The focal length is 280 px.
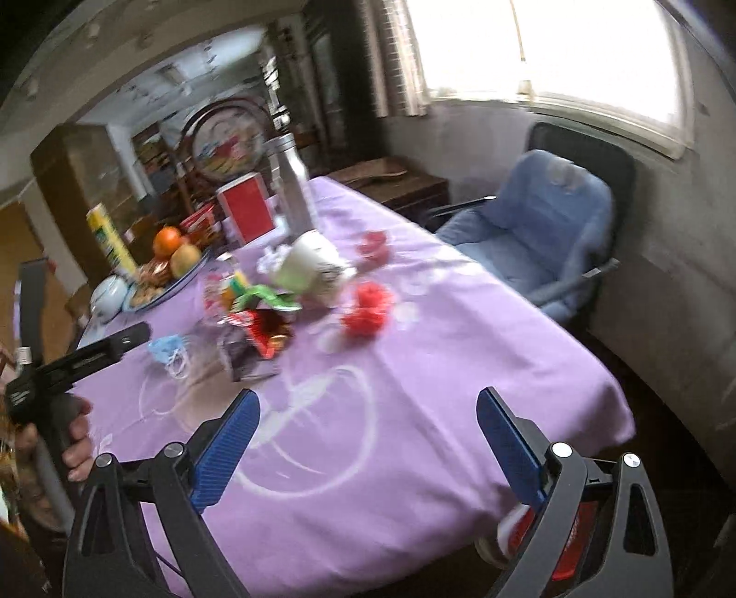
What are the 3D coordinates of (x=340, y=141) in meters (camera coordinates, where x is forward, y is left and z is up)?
(1.733, 0.209, 1.215)

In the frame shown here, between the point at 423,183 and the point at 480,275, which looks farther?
the point at 423,183

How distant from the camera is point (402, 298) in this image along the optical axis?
35.1 cm

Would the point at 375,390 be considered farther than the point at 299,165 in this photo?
No

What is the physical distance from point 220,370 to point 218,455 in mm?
293

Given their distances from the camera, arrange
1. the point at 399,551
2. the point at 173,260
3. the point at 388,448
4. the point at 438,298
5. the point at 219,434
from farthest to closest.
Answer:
1. the point at 173,260
2. the point at 438,298
3. the point at 388,448
4. the point at 399,551
5. the point at 219,434

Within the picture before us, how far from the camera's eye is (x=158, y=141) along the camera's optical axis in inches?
121.96

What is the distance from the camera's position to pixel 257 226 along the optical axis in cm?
59.8

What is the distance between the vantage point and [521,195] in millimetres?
746

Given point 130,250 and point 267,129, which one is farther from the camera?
point 130,250

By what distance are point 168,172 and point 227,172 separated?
470.6 cm

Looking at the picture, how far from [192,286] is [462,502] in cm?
60.7

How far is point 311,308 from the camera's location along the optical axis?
1.242 feet

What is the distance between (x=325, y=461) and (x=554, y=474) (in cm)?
20.4

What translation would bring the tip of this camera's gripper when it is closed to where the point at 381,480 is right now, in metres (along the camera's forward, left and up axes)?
(0.069, -0.008, -0.097)

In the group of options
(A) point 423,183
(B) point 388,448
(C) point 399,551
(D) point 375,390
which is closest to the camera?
(C) point 399,551

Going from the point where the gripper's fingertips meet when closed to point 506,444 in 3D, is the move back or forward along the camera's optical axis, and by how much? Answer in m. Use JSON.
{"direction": "back", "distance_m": 0.047}

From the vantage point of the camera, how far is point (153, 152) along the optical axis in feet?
10.38

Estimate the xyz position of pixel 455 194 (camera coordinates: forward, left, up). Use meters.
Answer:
(1.359, -0.455, 0.630)

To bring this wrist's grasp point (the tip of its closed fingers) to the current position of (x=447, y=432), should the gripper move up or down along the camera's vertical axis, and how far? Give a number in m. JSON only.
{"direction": "down", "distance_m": 0.062}

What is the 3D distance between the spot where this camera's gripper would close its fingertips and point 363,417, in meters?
0.13

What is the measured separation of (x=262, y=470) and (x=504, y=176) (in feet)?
4.11

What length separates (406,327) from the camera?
31.7cm

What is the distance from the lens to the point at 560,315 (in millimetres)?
574

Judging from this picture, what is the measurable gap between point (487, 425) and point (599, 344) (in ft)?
3.95

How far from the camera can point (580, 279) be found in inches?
19.87

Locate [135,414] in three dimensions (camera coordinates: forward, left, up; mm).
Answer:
(293, 348, -151)
